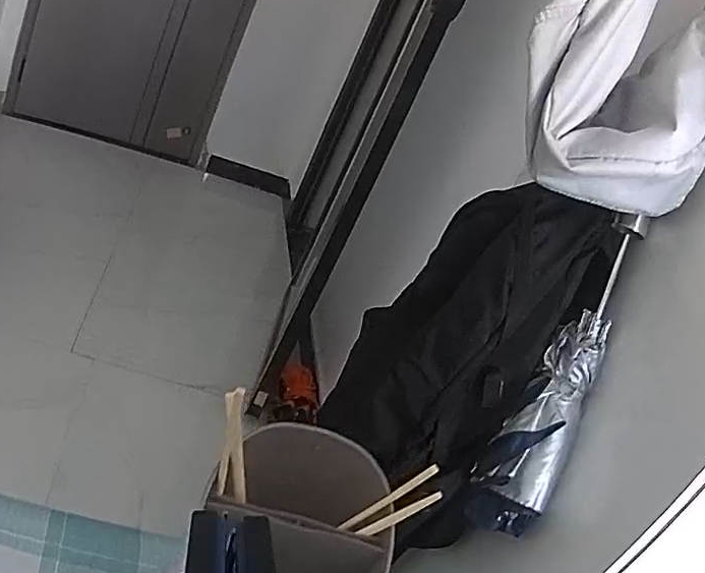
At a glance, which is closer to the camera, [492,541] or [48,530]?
[48,530]

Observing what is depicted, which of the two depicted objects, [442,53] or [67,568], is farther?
[442,53]

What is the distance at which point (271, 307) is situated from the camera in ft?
5.794

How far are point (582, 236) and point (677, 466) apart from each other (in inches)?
9.14

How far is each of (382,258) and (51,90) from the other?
178.7 cm

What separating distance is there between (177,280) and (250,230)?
1.825ft

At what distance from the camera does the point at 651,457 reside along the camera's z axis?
497 mm

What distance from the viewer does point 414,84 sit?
3.271 feet

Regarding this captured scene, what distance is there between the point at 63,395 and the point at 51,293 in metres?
0.368

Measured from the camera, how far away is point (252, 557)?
0.325ft

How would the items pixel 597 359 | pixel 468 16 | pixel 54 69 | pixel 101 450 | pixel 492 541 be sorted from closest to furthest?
pixel 597 359 < pixel 492 541 < pixel 101 450 < pixel 468 16 < pixel 54 69

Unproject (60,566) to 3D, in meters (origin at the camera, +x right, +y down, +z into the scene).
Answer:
(-0.200, 0.194, 0.372)

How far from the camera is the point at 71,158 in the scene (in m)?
2.117

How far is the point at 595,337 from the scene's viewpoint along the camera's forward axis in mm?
584

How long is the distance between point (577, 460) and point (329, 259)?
0.650 m

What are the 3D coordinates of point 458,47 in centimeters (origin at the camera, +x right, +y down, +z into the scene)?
(22.6, -47.7, 118.5)

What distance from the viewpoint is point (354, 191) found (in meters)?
1.078

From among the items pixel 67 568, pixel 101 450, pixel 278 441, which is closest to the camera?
pixel 278 441

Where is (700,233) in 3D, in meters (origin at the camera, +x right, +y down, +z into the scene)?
(0.328, -0.060, 0.522)

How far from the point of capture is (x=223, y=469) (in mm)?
316

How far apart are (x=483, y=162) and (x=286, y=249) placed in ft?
4.195

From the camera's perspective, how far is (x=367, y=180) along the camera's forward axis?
1.066 metres

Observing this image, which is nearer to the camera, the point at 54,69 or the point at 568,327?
the point at 568,327
